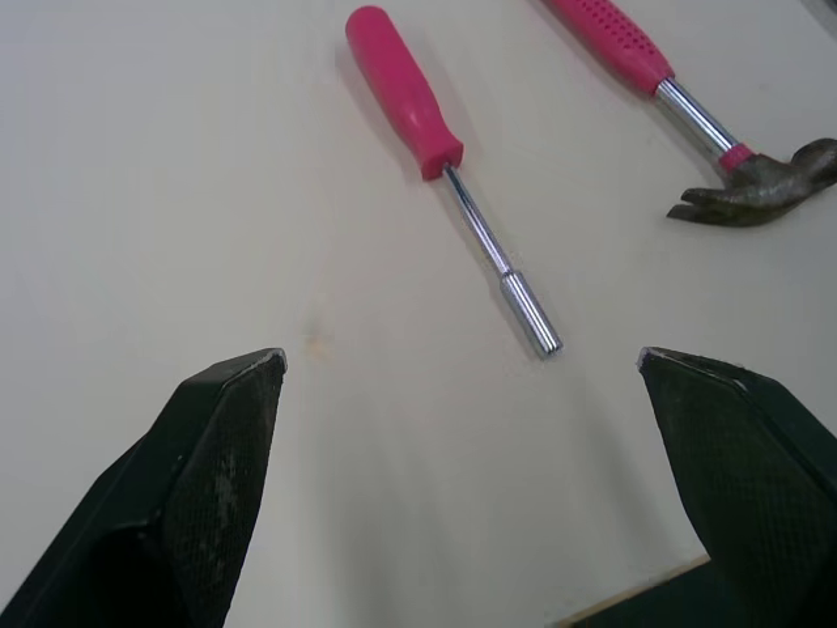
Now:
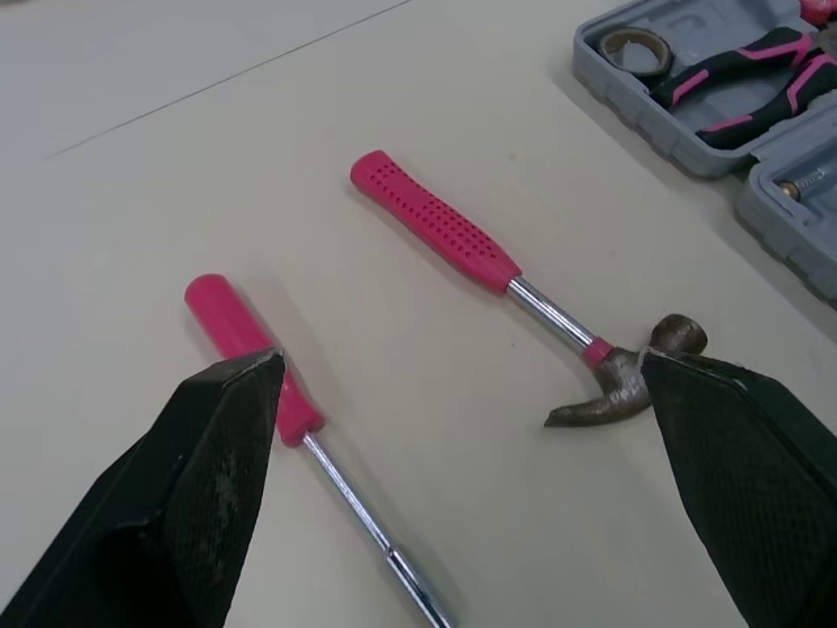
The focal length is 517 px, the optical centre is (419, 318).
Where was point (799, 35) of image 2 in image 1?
out of view
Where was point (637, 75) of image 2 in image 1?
out of view
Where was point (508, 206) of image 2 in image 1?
[666, 23]
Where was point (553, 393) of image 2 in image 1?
[681, 190]
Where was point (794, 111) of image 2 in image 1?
out of view
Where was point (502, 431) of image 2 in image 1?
[627, 209]
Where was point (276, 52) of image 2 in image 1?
out of view
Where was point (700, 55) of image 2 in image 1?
out of view
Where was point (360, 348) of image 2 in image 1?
[501, 113]
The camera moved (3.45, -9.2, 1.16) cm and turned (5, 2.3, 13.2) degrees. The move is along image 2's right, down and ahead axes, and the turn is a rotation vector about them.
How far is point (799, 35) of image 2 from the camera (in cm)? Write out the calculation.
In image 1: out of view, so can't triangulate
Estimated depth ≈ 27.2 cm
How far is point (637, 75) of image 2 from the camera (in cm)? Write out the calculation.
In image 1: out of view, so can't triangulate
Estimated depth ≈ 27.2 cm
